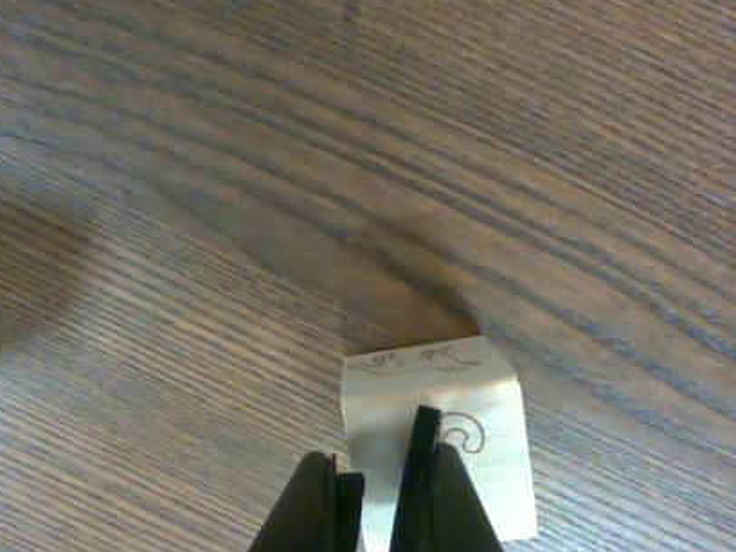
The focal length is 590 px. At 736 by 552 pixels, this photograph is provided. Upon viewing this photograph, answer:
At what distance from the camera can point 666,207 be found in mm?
124

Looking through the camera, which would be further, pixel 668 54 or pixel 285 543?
pixel 668 54

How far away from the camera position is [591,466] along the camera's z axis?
0.132 m

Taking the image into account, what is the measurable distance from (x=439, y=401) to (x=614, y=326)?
5.1 cm

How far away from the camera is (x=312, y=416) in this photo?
0.129 metres

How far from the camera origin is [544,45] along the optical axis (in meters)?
0.120

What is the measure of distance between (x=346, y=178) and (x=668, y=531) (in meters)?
0.107

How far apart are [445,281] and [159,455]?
75mm

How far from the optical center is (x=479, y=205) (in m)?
0.124

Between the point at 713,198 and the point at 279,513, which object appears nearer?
the point at 279,513

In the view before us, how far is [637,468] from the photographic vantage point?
13.2 centimetres

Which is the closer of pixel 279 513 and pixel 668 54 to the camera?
pixel 279 513

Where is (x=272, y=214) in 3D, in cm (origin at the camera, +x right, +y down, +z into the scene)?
(-2.0, -1.3, 12.3)

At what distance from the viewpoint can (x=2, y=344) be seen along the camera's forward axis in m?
0.126

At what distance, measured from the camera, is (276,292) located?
125 millimetres

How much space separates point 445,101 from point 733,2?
0.061 m

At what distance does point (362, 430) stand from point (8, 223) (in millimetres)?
89

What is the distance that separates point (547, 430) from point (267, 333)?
65 mm

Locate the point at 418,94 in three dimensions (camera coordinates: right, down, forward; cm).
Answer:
(1.0, -3.7, 12.0)

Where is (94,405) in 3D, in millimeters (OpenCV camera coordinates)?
(-61, 29, 128)

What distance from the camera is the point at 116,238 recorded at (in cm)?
12.3
